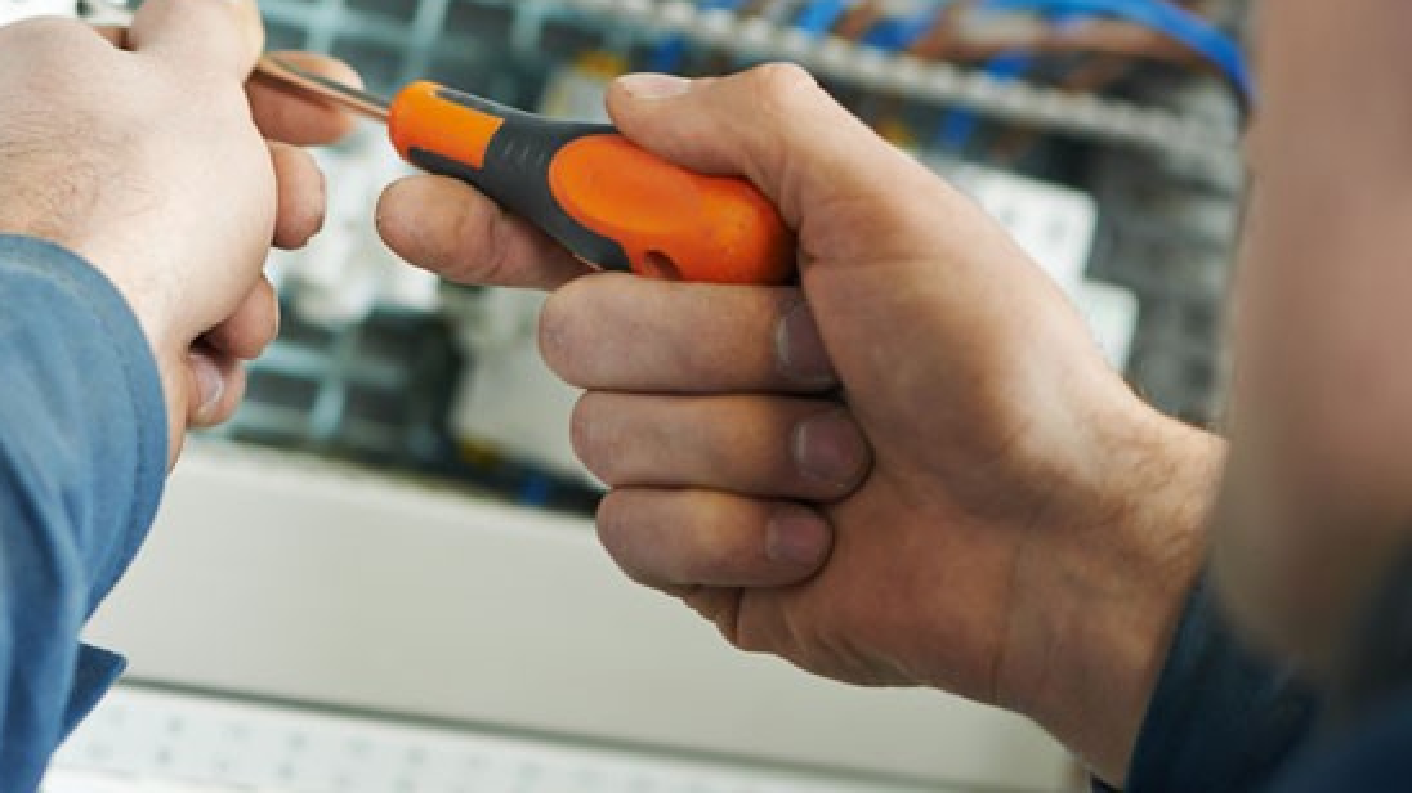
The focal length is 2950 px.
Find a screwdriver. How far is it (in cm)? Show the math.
Location: (575, 181)
Endpoints: (261, 63), (792, 263)
Size in the image = √((792 − 261)² + (263 − 63)²) = 567 px
Actual size ≈ 14.5 cm
Distance = focal length × actual size / size in the image = 2950 × 14.5 / 567 = 75.4 cm
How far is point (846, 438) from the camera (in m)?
0.778
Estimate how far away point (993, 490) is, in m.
0.779
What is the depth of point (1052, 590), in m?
0.783
